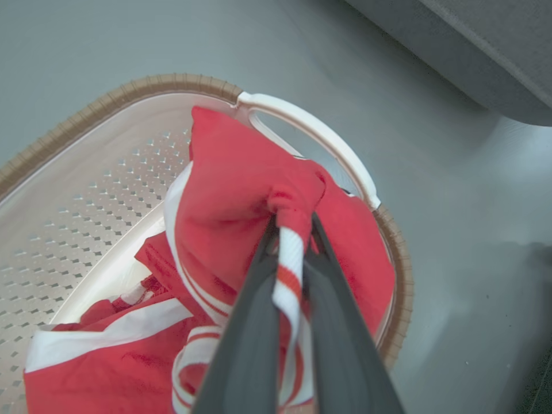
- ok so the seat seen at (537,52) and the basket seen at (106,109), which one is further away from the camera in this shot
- The seat.
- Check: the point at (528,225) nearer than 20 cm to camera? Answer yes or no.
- No.
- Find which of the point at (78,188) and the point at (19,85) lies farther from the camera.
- The point at (19,85).
